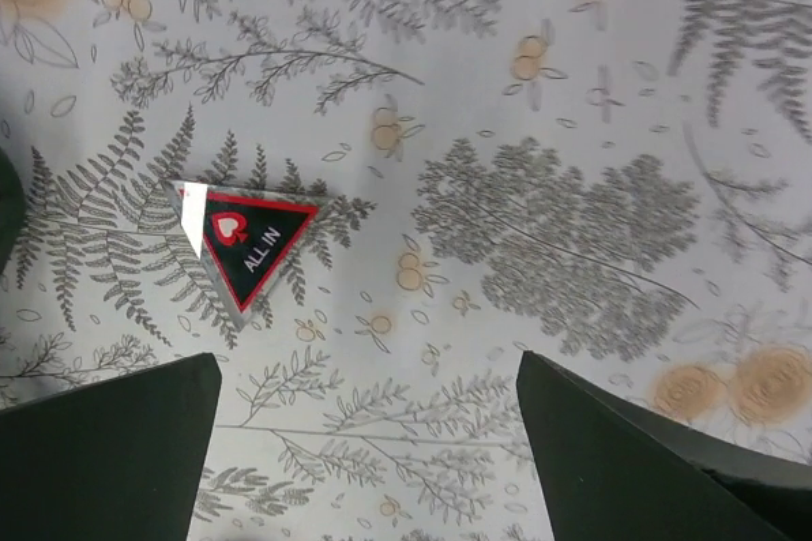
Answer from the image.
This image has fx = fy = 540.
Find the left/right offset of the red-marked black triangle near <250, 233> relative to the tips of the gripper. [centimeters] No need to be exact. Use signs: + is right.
-5
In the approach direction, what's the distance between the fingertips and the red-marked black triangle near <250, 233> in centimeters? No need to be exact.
8
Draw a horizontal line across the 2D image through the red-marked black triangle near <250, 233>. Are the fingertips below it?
yes
